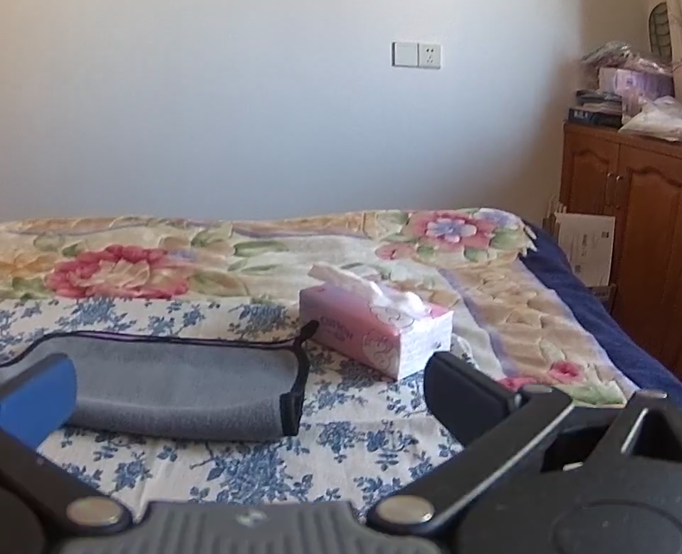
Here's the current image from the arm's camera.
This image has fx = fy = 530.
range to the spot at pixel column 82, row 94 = 1.65 m
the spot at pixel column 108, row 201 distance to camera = 1.79 m
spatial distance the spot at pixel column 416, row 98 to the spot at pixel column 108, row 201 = 1.18 m
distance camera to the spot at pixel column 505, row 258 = 0.97 m
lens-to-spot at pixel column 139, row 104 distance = 1.69 m
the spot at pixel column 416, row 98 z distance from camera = 1.76 m
